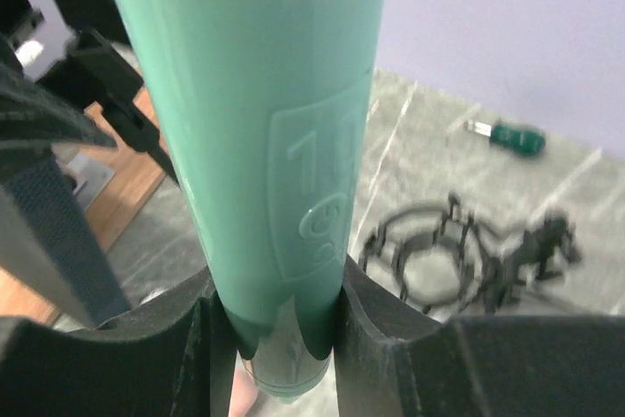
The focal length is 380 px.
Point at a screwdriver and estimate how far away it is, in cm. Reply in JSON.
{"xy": [521, 139], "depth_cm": 45.4}
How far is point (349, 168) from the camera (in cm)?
6.6
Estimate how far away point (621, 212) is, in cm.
42.5
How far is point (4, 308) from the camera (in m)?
0.497
